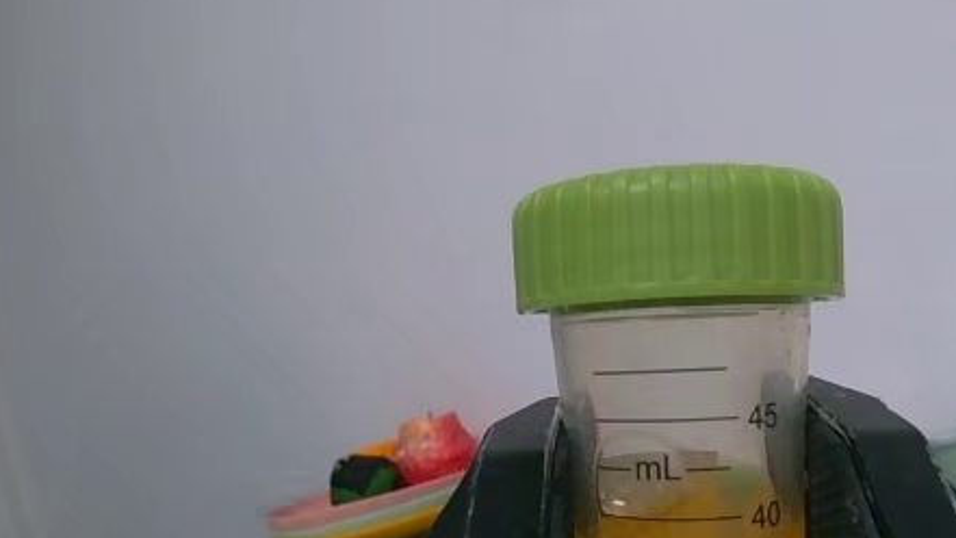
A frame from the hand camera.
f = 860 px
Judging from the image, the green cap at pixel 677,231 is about 3 centimeters long.
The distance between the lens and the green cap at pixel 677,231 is 7 centimeters.
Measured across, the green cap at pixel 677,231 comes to 1 centimeter.
